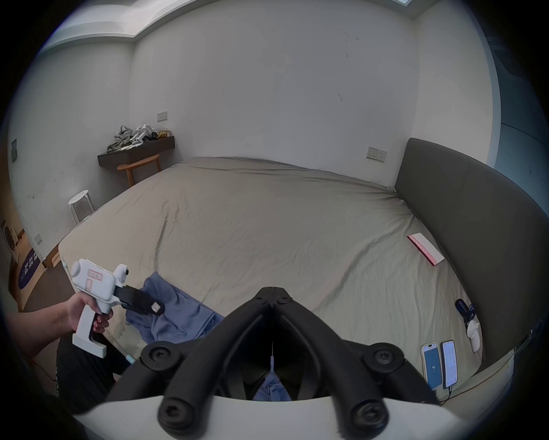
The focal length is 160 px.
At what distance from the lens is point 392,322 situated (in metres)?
0.31

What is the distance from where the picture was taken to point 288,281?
428mm

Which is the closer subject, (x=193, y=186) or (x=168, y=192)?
(x=168, y=192)

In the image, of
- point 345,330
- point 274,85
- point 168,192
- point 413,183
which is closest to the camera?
point 345,330

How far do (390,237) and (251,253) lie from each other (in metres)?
0.61

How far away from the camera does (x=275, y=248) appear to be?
0.53 m

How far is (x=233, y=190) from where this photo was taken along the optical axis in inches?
34.46

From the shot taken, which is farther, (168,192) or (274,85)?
(274,85)

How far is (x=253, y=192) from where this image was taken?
86.1cm

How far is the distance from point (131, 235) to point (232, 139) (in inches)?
46.60

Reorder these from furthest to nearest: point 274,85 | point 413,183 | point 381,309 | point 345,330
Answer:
point 274,85
point 413,183
point 381,309
point 345,330

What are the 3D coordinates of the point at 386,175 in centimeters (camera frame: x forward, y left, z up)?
(118.7, -99.4, 40.0)

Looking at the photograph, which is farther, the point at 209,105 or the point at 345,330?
the point at 209,105

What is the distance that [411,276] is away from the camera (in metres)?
0.43

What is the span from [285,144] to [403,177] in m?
1.04

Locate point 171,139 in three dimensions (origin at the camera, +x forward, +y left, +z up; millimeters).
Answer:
(1401, 1125, 879)

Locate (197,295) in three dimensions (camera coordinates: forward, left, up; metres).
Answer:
(0.363, 0.201, -0.195)

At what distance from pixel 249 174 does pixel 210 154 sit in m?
0.69

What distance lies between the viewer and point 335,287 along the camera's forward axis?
416 millimetres

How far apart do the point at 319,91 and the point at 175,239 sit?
1365 millimetres

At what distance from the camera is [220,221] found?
2.064 ft

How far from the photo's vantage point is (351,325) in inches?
12.61

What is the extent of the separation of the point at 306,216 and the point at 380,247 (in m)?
0.34
